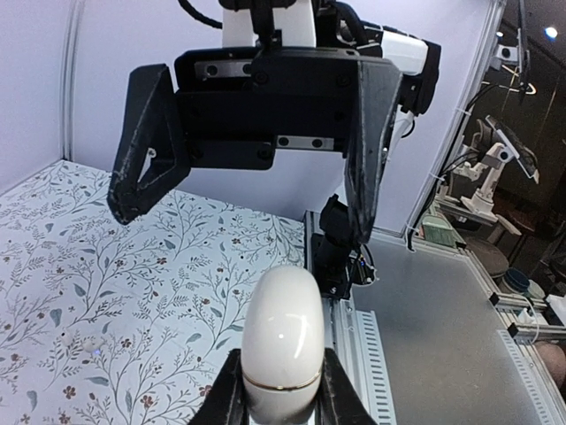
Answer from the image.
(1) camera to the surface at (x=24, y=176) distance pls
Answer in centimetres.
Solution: roughly 57.4 cm
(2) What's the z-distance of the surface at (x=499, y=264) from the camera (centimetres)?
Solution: roughly 150.7 cm
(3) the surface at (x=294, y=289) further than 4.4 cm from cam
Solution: yes
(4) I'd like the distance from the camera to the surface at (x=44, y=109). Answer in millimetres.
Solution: roughly 598 mm
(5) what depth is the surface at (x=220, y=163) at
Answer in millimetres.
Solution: roughly 171 mm
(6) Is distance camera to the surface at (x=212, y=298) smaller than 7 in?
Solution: no
